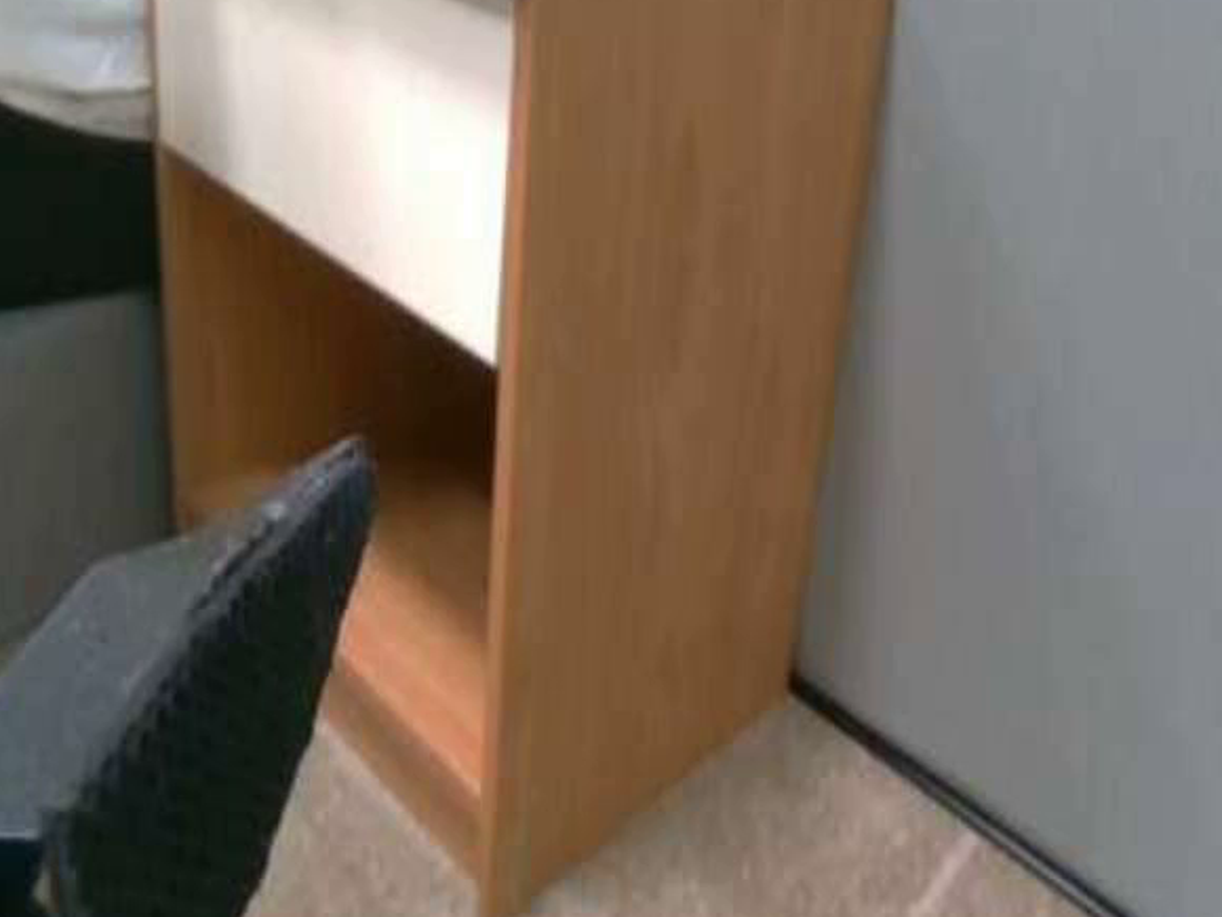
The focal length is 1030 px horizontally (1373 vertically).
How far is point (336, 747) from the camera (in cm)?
72.4
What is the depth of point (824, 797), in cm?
77.3
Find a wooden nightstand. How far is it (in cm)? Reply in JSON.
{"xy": [671, 228], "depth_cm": 56.9}
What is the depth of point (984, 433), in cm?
68.9
